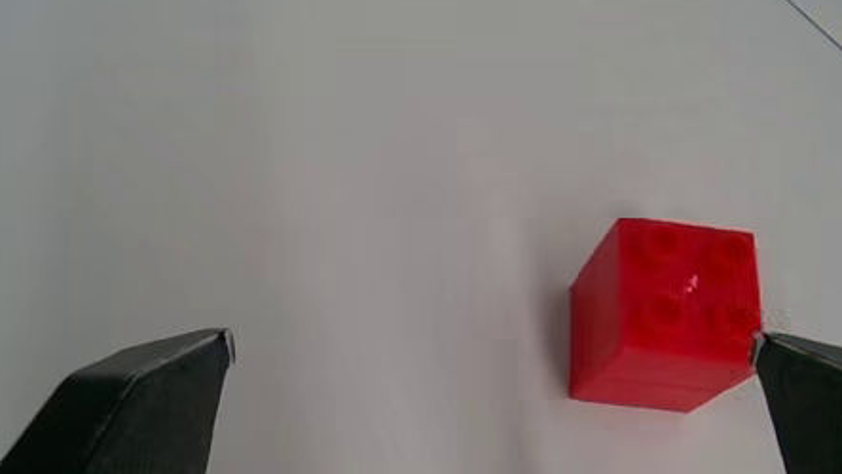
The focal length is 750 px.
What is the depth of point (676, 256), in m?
0.153
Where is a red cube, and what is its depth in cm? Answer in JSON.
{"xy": [666, 315], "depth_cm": 14.8}
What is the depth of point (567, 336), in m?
0.182
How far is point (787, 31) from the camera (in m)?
0.256
